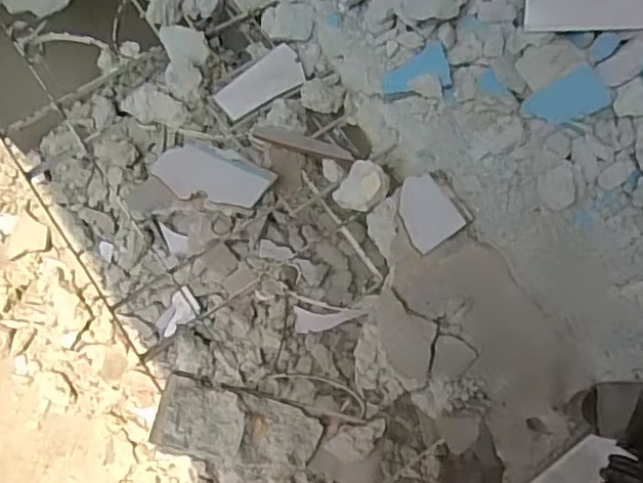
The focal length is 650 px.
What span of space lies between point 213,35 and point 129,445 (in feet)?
2.80

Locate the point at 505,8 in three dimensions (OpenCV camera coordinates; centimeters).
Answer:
(26.6, -33.7, 93.8)

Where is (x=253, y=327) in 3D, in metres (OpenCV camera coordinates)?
(-0.141, 0.179, 1.340)

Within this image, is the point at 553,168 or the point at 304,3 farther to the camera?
the point at 304,3

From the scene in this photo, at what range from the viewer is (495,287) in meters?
0.89

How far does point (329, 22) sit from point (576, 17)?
0.36 metres

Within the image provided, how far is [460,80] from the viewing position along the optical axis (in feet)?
3.09

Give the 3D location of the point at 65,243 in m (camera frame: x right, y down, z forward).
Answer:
(-0.591, 0.004, 1.496)

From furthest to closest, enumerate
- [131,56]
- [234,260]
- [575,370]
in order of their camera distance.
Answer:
[234,260] > [131,56] > [575,370]

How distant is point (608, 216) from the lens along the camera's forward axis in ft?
2.96

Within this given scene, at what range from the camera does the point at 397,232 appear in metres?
0.91

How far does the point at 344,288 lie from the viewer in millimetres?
1357

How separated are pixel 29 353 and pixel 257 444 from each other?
84.1 centimetres

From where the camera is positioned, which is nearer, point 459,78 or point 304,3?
point 459,78

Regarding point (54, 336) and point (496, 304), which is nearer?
point (496, 304)

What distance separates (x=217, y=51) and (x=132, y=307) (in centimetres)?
60.8

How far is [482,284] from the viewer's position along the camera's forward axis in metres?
0.89

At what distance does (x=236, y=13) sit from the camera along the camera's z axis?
3.613 ft

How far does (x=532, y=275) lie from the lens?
0.90 metres

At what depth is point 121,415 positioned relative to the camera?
1387mm

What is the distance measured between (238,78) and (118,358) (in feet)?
2.32

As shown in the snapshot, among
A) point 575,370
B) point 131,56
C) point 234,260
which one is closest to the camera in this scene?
point 575,370

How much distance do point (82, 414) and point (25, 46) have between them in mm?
772
